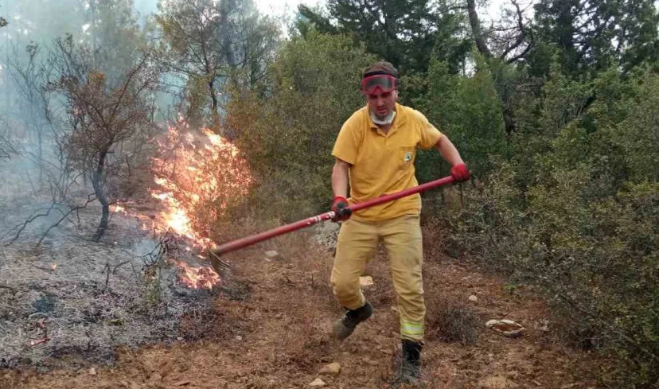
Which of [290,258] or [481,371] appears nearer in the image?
[481,371]

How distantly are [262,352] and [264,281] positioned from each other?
1.79m

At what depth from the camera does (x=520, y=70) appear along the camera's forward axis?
11.9 meters

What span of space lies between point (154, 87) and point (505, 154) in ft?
17.9

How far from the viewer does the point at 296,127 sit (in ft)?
30.1

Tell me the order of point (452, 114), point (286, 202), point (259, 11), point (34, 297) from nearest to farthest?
point (34, 297), point (286, 202), point (452, 114), point (259, 11)

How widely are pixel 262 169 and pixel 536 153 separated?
4.07 m

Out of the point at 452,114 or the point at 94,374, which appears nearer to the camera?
the point at 94,374

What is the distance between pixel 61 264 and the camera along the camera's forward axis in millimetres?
4965

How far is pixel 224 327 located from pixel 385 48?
1023 cm

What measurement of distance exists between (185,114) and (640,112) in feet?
21.7

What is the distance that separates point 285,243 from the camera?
7.17m

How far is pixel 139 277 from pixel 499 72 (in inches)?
353

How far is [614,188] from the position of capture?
6241 mm

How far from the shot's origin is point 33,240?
215 inches

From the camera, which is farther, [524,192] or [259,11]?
[259,11]

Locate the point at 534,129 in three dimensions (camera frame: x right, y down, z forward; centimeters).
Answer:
(323, -103, 914)

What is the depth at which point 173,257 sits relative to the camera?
5.47m

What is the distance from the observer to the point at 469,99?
9.33 meters

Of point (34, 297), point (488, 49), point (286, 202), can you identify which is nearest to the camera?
point (34, 297)

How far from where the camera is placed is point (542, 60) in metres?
12.2

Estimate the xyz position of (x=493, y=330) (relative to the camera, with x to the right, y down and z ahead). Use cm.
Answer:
(137, 114, 472)

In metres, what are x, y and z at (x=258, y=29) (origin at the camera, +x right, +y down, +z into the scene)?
(-2.17, -5.00, 16.97)
